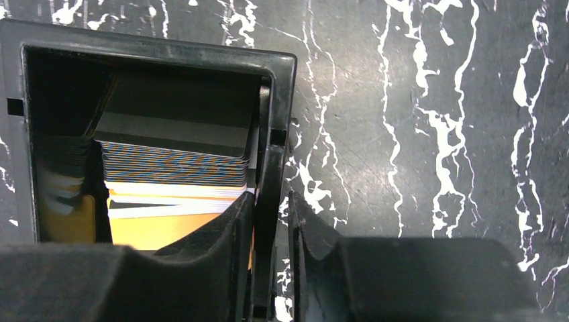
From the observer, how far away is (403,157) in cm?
20.9

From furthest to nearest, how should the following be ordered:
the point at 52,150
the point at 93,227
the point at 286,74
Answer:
the point at 93,227 > the point at 52,150 > the point at 286,74

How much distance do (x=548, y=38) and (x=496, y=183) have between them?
102mm

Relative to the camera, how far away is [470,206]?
0.22 metres

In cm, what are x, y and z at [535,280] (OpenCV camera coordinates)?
(20.3, 9.4, 23.3)

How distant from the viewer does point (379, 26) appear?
0.19 m

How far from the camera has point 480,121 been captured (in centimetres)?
20.3

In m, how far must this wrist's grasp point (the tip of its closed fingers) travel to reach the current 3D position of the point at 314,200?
0.07

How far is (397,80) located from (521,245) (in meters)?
0.17

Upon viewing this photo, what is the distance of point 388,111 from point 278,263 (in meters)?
0.14

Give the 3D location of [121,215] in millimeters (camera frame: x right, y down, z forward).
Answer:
(-99, 31, 174)

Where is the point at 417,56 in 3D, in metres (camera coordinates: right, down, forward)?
(0.089, -0.072, 0.193)

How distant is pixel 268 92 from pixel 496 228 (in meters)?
0.21

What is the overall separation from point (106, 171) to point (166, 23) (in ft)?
0.33

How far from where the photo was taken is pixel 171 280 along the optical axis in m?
0.05

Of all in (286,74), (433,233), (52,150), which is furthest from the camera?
(433,233)

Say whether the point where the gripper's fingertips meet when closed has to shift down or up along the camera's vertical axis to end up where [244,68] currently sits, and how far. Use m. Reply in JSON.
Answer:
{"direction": "up", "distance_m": 0.056}

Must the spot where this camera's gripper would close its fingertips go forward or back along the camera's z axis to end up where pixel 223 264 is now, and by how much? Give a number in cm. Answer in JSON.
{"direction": "back", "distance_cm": 7.7}

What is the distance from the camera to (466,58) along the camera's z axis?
0.19 meters

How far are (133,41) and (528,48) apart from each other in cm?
23.8

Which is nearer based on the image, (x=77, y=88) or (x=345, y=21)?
(x=77, y=88)

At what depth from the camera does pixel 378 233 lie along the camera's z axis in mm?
222

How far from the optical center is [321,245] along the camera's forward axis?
3.08 inches

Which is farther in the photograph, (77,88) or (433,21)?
(433,21)

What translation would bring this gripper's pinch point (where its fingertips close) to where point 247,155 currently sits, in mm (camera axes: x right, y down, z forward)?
(-14, -23, 19)

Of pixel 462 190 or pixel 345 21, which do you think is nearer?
pixel 345 21

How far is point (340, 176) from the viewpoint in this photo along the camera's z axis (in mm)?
211
